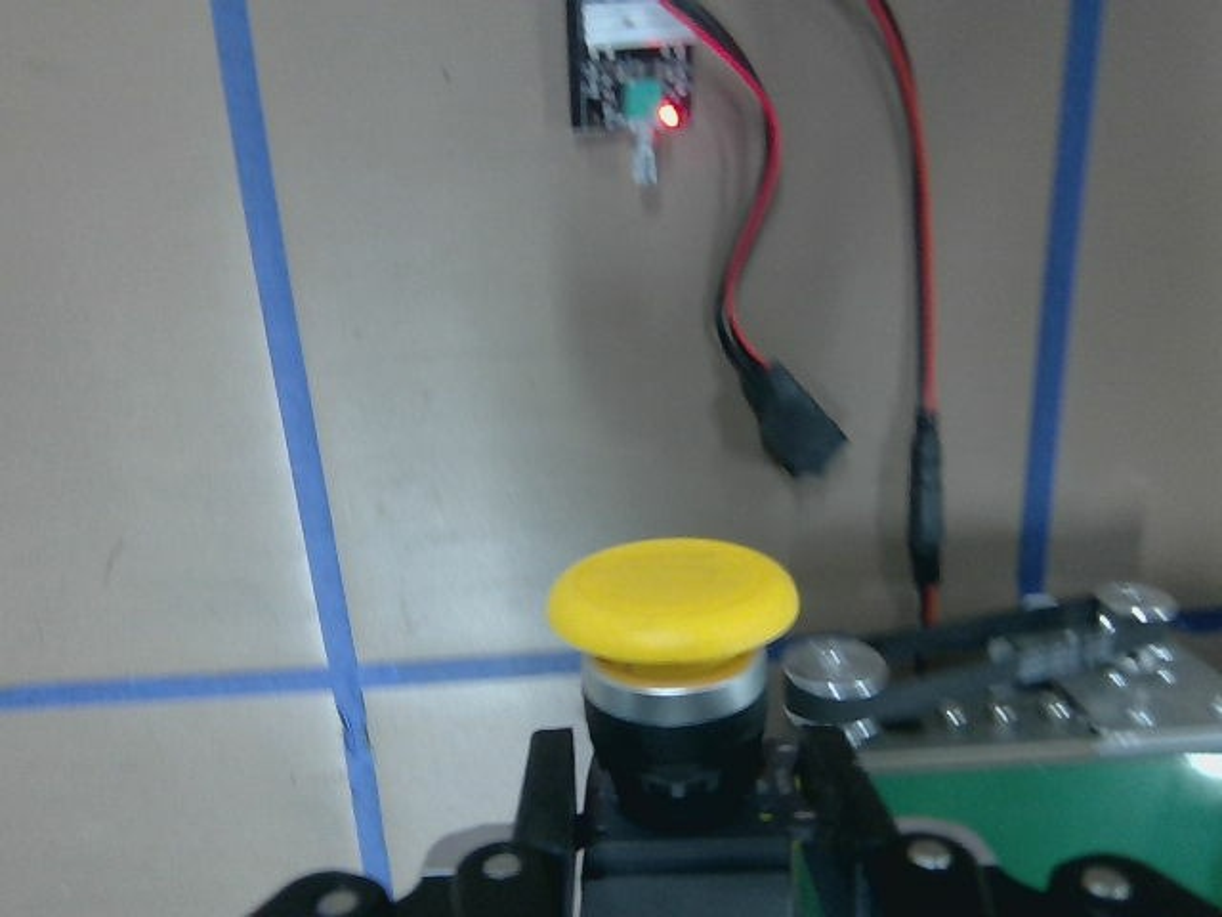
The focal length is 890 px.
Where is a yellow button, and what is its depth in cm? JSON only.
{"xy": [669, 600], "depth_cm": 13.0}
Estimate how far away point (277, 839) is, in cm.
29.5
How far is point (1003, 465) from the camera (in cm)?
26.1
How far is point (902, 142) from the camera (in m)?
0.236
